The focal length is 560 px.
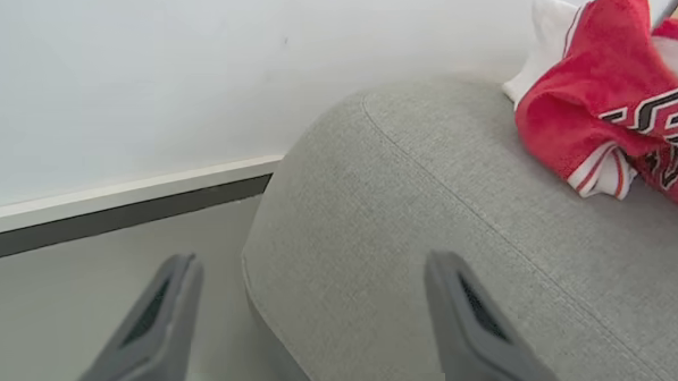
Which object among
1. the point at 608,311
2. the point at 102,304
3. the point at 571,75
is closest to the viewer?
the point at 608,311

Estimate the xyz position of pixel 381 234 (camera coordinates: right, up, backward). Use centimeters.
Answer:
(3.1, -3.3, -41.2)

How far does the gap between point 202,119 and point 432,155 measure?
1.144ft

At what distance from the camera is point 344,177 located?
0.44 metres

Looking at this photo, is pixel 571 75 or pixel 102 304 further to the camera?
pixel 102 304

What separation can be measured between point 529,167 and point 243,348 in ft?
1.23

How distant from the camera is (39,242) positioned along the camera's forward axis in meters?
0.61

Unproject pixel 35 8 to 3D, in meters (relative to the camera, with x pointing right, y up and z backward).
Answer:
(-0.256, 0.154, -0.455)

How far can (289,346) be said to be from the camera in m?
0.50

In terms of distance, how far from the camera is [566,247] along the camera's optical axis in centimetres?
37.2

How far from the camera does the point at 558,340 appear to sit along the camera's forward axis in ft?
1.13

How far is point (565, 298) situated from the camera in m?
0.35

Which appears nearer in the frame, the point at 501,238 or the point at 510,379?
the point at 510,379

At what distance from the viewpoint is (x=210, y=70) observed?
62.9 cm

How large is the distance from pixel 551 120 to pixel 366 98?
147 mm

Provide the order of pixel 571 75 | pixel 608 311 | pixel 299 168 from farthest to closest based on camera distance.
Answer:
1. pixel 299 168
2. pixel 571 75
3. pixel 608 311

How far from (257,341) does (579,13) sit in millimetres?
459

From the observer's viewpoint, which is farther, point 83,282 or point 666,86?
point 83,282

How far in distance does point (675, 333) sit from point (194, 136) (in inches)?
21.04

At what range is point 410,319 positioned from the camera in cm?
39.7

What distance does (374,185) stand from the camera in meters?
0.42

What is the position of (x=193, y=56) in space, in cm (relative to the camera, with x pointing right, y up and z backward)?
(-15.8, 14.6, -59.9)

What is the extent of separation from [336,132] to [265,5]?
0.24 metres
